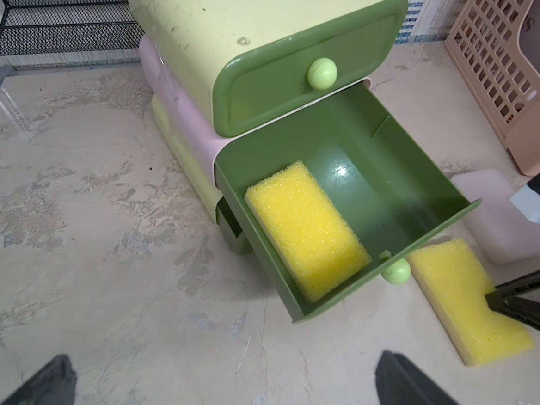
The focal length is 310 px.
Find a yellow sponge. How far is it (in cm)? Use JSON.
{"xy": [487, 334], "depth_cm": 30.8}
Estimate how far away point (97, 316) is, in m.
0.339
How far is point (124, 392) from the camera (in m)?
0.301
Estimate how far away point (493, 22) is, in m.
0.519
